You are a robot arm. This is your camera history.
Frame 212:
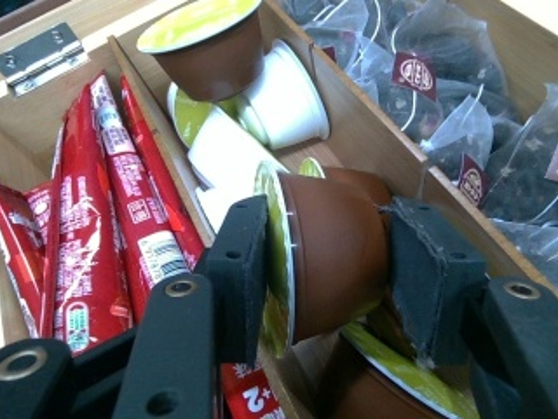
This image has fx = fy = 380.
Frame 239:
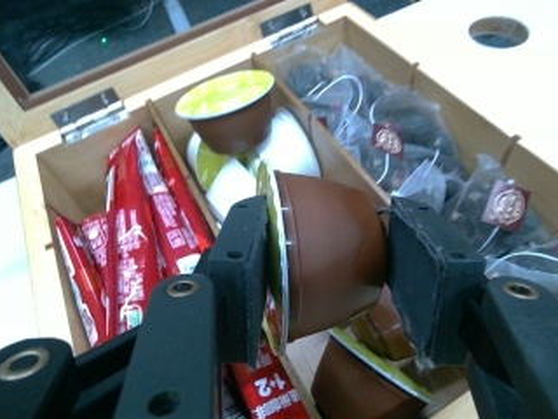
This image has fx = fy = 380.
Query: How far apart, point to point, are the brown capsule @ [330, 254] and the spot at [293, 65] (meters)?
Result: 0.182 meters.
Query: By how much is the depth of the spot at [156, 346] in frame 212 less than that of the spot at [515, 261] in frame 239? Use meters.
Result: 0.107 meters.
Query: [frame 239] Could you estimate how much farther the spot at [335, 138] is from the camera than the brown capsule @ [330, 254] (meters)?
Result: 0.113 meters.
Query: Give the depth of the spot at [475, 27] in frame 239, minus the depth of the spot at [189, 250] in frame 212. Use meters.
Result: 0.216 meters.
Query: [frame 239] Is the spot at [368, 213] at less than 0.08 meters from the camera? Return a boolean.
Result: False
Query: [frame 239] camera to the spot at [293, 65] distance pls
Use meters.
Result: 0.241 meters.
